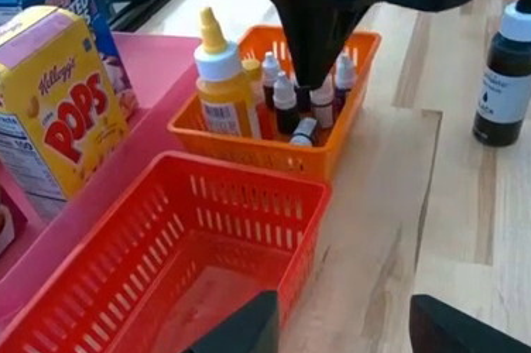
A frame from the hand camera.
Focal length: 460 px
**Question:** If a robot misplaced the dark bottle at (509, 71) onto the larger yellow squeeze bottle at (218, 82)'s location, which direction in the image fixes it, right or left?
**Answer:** right

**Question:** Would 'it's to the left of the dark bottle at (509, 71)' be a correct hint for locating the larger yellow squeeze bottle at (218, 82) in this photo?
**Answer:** yes

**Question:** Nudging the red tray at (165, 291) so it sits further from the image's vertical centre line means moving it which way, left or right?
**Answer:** left

